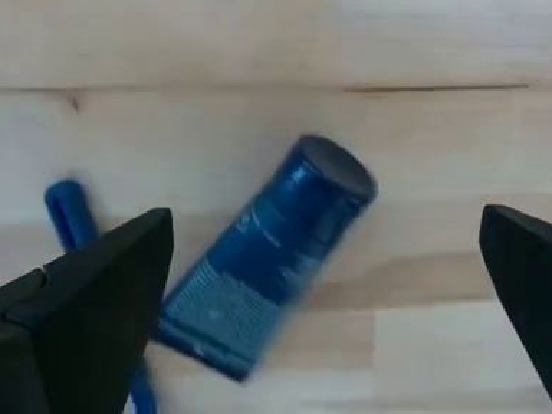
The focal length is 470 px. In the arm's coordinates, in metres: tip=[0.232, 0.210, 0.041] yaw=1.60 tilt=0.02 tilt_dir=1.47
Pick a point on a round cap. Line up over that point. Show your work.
Round cap: pixel (327, 176)
Going straight down, the gripper lands at: (331, 193)
Offset right in the picture: about -0.001 m
Offset up in the picture: about 0.005 m
Picture right, in the arm's axes = (cos(yaw), sin(yaw)) = (cos(1.60), sin(1.60)) = (-0.029, 1.000)
Picture up, in the arm's axes = (-sin(yaw), cos(yaw)) = (-1.000, -0.029)
Move = offset right * picture right + offset up * picture up = -0.001 * (-0.029, 1.000) + 0.005 * (-1.000, -0.029) = (-0.005, -0.001) m
Target = tip + move = (0.232, 0.210) + (-0.005, -0.001) = (0.227, 0.209) m
Distance to move = sqrt((-0.005)^2 + (-0.001)^2) = 0.005 m
Already lined up (within 0.02 m)? 0.005 < 0.02, so yes
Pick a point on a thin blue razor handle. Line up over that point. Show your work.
Thin blue razor handle: pixel (72, 220)
Going straight down, the gripper lands at: (331, 193)
Offset right in the picture: about -0.084 m
Offset up in the picture: about -0.019 m
Picture right, in the arm's axes = (cos(yaw), sin(yaw)) = (cos(1.60), sin(1.60)) = (-0.029, 1.000)
Picture up, in the arm's axes = (-sin(yaw), cos(yaw)) = (-1.000, -0.029)
Move = offset right * picture right + offset up * picture up = -0.084 * (-0.029, 1.000) + (-0.019) * (-1.000, -0.029) = (0.021, -0.083) m
Target = tip + move = (0.232, 0.210) + (0.021, -0.083) = (0.253, 0.127) m
Distance to move = sqrt(0.021^2 + (-0.083)^2) = 0.086 m
Already lined up (within 0.02 m)? 0.086 >= 0.02, so no
